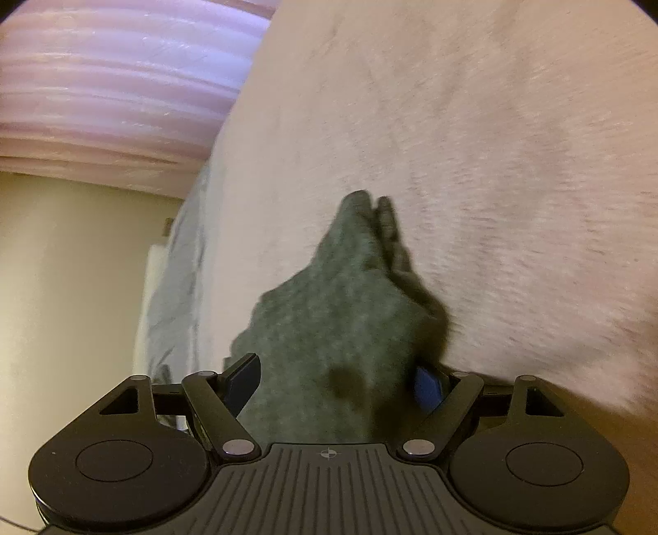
Operator: Depth to the spot at <499, 64>, please. [meters] Just the number.
Robot: 0.10
Operator: Quick one: the spot at <491, 326> or the spot at <377, 42>, which is farther out from the camera?
Robot: spot at <377, 42>
Operator: Which has the larger distance to the camera, the spot at <125, 188> or the spot at <80, 315>?
Robot: spot at <125, 188>
